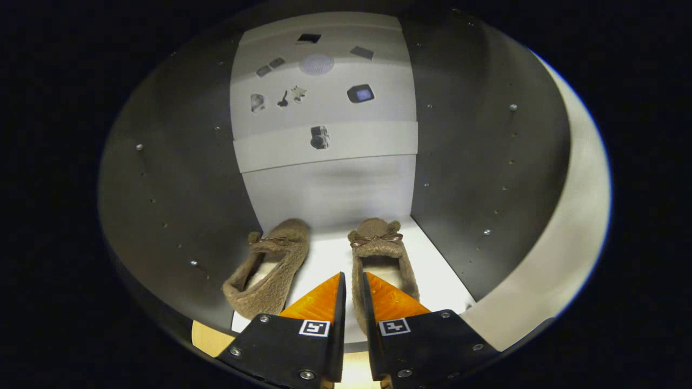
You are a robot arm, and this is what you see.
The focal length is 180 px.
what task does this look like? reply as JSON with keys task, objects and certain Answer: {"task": "picking up or placing slippers in a compartment", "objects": ["left brown slipper", "right brown slipper"], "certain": false}
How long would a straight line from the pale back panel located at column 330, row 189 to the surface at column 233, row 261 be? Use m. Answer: approx. 0.238 m
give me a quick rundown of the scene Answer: Fisheye view into a compartment with dark side panels, a white floor and a pale back. A pair of brown fuzzy slippers sits on the floor, one to the left and one just beyond the gripper. The gripper's two orange-and-black fingers with square markers come in from the bottom, and several small dark or grey shapes show up on the pale surface at the top.
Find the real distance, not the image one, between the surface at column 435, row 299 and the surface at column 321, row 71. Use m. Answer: approx. 0.468 m
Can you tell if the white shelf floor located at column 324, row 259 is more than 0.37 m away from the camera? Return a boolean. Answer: false
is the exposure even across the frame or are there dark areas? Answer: It's uneven: the middle is lit well enough to see, but the corners outside the fisheye circle are black.
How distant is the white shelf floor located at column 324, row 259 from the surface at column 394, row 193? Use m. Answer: approx. 0.217 m
